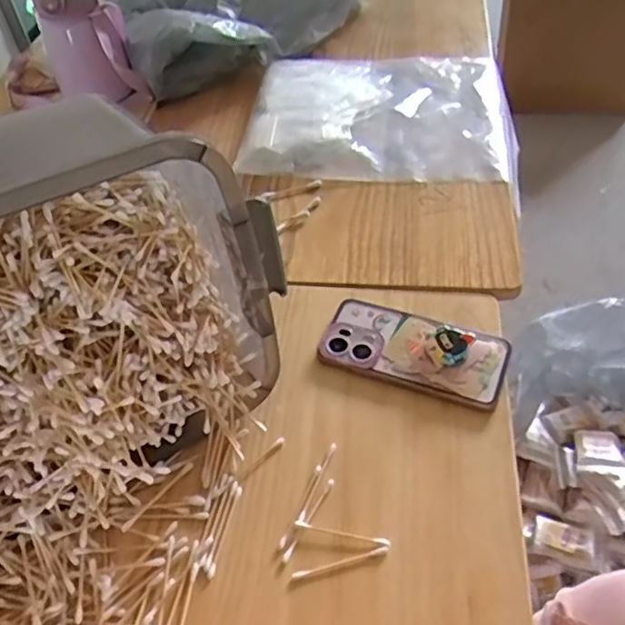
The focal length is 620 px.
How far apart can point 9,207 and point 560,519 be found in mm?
792

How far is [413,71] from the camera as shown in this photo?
2.889 feet

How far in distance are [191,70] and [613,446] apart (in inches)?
31.87

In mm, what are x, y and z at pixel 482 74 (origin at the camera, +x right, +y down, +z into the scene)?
(246, -345, 902)

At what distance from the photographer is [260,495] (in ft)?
1.596

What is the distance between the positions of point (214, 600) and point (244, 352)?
19.3 centimetres

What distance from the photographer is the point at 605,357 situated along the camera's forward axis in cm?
94.0

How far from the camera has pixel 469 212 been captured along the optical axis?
2.309 feet

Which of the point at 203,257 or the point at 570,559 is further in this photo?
the point at 570,559

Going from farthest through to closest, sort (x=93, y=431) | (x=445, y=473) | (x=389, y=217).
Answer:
1. (x=389, y=217)
2. (x=445, y=473)
3. (x=93, y=431)

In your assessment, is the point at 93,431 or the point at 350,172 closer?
the point at 93,431

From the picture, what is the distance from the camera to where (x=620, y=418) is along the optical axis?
0.926m

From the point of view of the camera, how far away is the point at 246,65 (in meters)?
0.995

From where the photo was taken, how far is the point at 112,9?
875 millimetres

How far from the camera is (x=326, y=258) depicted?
66.9 cm

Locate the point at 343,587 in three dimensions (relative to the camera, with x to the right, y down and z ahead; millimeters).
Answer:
(22, 193, 438)

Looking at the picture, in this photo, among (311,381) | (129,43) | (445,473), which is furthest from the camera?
(129,43)

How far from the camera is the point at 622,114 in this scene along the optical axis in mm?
1835

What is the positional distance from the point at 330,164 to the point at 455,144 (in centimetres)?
16.1

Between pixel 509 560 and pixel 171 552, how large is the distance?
0.244 meters

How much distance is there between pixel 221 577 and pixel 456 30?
0.898 m

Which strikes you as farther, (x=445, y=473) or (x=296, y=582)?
(x=445, y=473)

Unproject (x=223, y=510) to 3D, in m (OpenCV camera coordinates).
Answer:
(-0.069, 0.152, 0.481)
